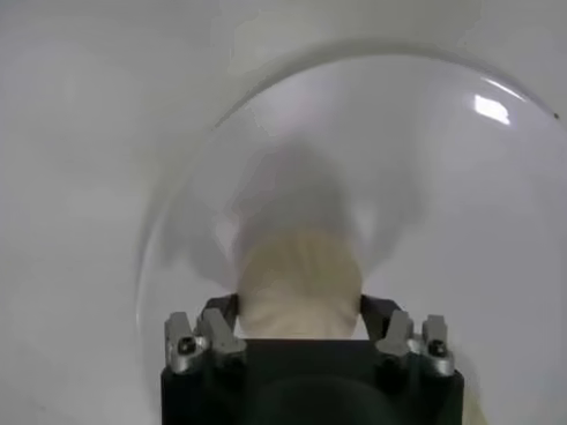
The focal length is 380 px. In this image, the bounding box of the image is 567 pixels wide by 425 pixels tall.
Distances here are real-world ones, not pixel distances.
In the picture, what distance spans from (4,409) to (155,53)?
242 mm

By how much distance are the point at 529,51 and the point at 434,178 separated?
0.12 meters

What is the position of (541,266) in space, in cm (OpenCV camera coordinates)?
(17.2, 3.6, 25.2)

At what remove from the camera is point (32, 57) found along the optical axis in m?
0.24

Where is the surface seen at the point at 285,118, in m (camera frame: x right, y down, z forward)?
(0.001, -0.059, 0.237)

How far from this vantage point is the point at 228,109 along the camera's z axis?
0.25m

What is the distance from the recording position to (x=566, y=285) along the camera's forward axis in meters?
0.25

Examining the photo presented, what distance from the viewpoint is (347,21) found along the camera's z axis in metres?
0.25

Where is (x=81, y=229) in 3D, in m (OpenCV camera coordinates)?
(-0.128, 0.011, 0.237)

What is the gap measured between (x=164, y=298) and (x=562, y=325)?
262 millimetres

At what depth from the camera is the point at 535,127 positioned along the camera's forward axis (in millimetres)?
234

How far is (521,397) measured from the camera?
25.5 centimetres

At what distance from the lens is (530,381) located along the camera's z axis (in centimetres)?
25.5

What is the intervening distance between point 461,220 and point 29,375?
295mm

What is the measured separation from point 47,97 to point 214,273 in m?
0.15

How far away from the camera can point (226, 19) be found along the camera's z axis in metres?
0.25

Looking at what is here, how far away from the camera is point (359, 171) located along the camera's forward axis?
247 millimetres

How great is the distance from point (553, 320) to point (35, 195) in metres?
0.35
